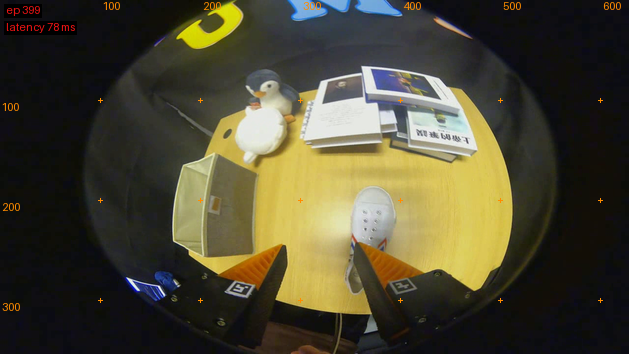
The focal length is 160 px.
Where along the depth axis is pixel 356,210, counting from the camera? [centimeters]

Roughly 30.1 cm from the viewpoint.

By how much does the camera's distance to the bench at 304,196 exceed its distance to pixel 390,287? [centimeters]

33.7 cm.

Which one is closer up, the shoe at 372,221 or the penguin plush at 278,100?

Pretty sure it's the shoe.

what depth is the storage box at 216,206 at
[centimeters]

31.7 cm.

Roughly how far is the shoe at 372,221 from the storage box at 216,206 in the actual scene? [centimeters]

I get 33.7 cm.

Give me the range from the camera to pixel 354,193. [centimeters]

36.3 cm or so.

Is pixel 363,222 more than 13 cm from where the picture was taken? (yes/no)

yes

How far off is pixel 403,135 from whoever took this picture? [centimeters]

It's roughly 31.9 cm from the lens.

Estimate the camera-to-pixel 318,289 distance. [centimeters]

Approximately 30.9 cm.

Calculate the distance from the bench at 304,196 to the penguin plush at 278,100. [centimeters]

They're about 34.2 cm apart.

